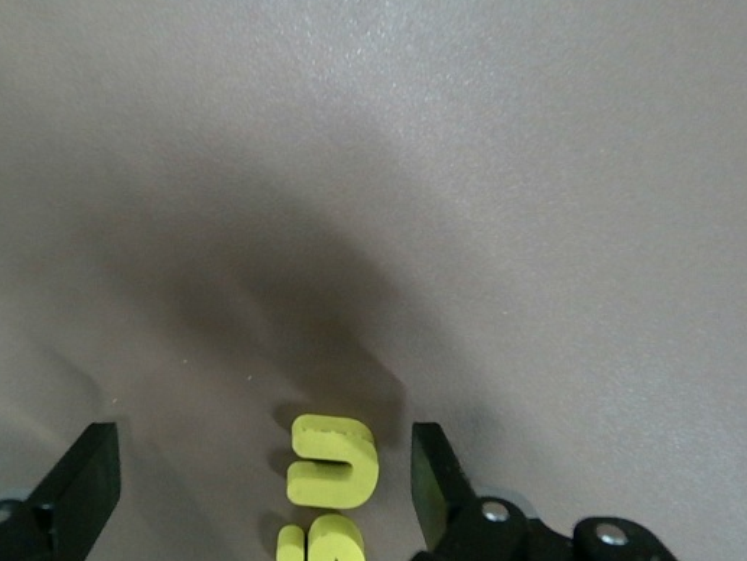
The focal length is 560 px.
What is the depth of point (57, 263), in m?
0.15
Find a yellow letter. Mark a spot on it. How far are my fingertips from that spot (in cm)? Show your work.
Where the fingertips would meet: pixel (265, 439), depth ≈ 16.4 cm
Yellow letter: pixel (343, 477), depth ≈ 15.2 cm
Ahead = object depth - fingertip depth = 15.2 - 16.4 = -1.2 cm
Right of the fingertips ≈ 2.2 cm
Down from the fingertips ≈ 0.6 cm
Total distance = √(ahead² + right² + down²) = √((-1.2)² + 2.2² + 0.6²) = 2.6 cm
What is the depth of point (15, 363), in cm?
15.3
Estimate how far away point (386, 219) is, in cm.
14.6
